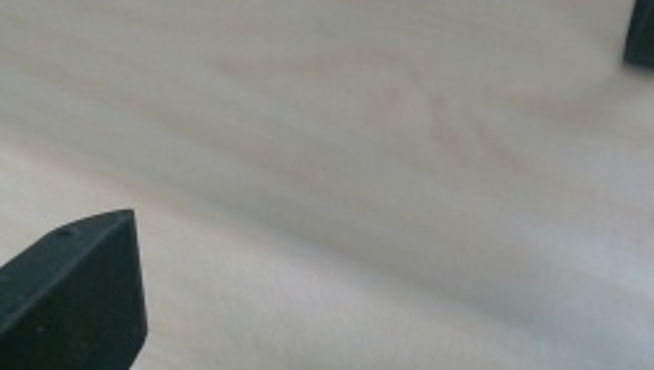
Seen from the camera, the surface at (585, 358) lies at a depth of 244 millimeters.
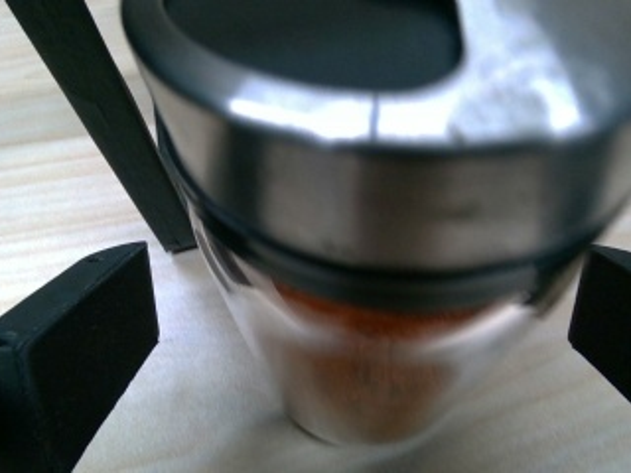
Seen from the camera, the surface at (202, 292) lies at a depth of 193 millimeters.
